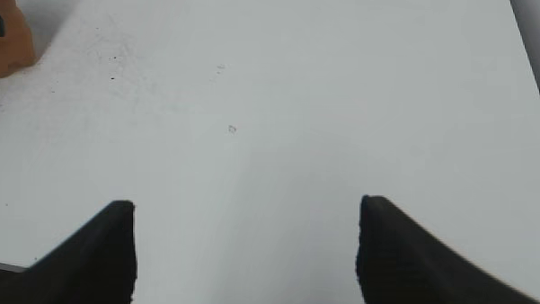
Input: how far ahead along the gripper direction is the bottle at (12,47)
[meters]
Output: 0.32 m ahead.
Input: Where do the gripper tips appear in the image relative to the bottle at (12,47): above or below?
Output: The gripper tips appear below the bottle at (12,47) in the image.
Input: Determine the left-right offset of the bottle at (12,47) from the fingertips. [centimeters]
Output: That's 22 cm to the left.
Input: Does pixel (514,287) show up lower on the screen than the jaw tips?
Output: Yes.
